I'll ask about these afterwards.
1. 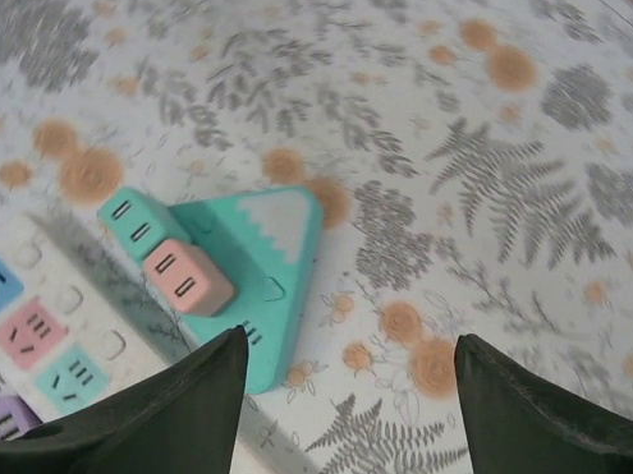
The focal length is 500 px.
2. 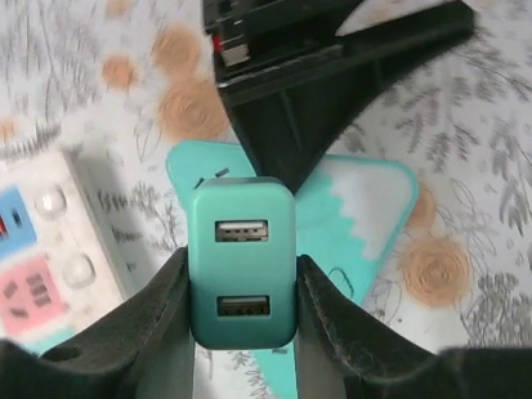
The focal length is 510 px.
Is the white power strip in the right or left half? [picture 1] left
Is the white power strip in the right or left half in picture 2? left
